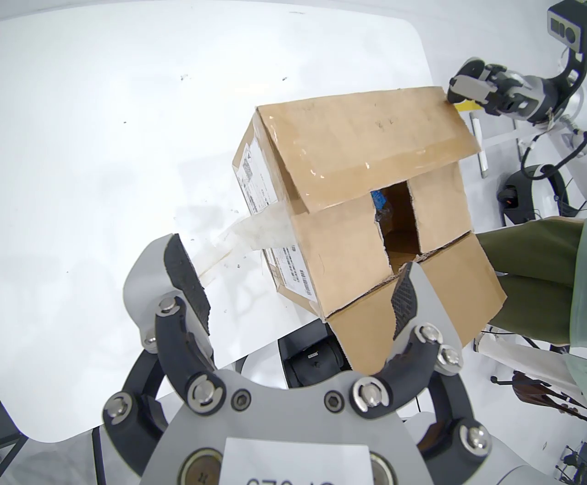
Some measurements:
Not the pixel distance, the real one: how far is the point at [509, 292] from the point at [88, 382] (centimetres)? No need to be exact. The straight-line distance between the point at [509, 292] and the point at [88, 382] is 113 cm.
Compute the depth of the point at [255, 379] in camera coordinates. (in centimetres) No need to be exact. The distance between the lens and the point at [255, 379] is 70 cm.
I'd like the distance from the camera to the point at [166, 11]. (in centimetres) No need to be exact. The range from the camera to the point at [166, 11] is 31 cm.
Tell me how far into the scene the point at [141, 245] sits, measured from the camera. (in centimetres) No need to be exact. From the viewpoint of this photo, the point at [141, 245] is 31 cm away.
